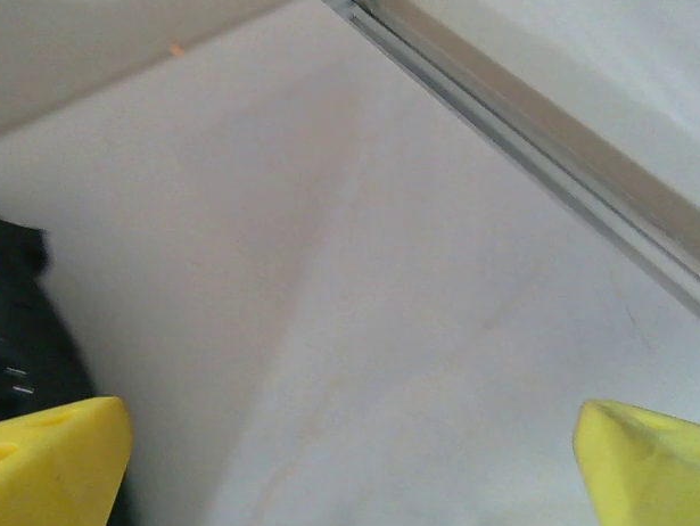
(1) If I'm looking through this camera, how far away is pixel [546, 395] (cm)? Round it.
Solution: 22 centimetres
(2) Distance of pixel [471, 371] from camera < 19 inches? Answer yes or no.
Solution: yes
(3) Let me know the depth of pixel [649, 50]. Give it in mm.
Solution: 265 millimetres
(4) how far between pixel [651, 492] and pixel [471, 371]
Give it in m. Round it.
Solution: 0.16 metres
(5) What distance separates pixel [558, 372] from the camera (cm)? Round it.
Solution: 23 centimetres
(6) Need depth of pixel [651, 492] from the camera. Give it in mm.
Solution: 73 millimetres
